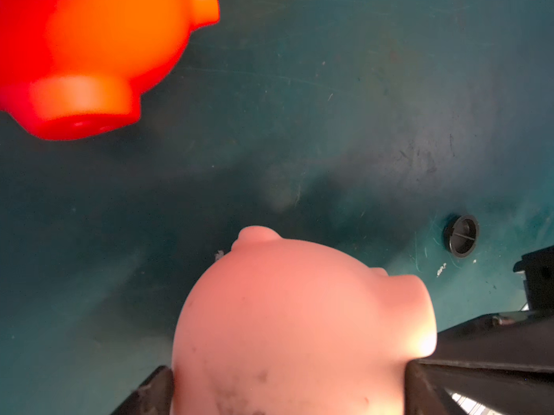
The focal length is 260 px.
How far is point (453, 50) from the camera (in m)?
0.190
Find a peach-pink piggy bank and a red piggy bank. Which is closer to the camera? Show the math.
Peach-pink piggy bank: at (302, 330), depth ≈ 7.9 cm
Red piggy bank: at (47, 42), depth ≈ 5.9 cm
Depths: 5.9 < 7.9
Closer: red piggy bank
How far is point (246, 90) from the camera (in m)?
0.142
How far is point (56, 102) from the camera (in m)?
0.064
